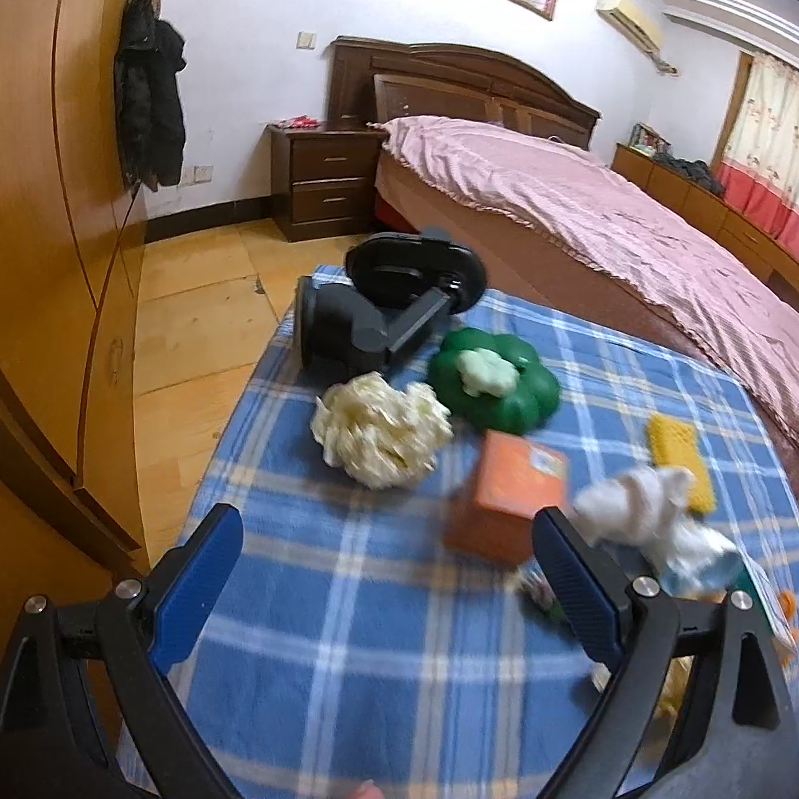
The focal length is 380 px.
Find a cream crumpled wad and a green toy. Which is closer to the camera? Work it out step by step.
Cream crumpled wad: at (382, 436), depth ~ 18.4 cm
Green toy: at (494, 380), depth ~ 22.0 cm
Compare the depths: 18.4 < 22.0
Closer: cream crumpled wad
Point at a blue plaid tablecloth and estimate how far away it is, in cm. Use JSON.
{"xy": [345, 613], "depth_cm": 15.8}
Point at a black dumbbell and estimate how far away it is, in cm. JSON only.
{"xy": [343, 321], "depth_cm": 22.6}
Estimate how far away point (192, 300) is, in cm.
121.5
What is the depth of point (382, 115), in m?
1.441
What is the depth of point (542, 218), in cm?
91.5
